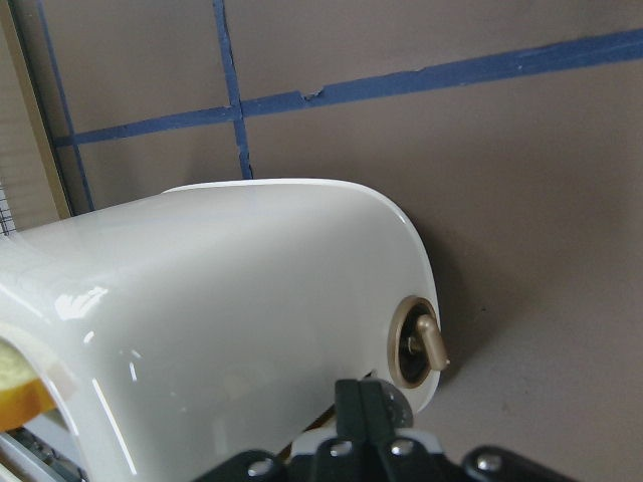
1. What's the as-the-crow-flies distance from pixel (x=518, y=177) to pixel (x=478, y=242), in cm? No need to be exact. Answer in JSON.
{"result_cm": 3}
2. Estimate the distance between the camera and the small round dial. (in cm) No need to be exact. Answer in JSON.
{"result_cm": 20}
